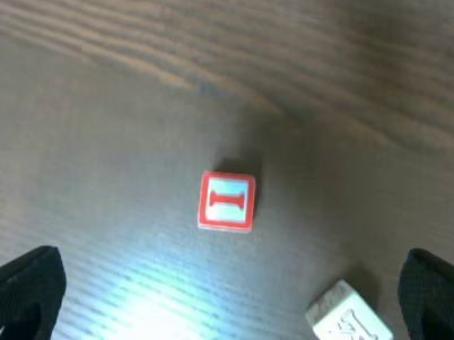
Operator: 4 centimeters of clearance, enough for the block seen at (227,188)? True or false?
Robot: true
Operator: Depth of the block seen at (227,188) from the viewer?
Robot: 20.4 centimeters
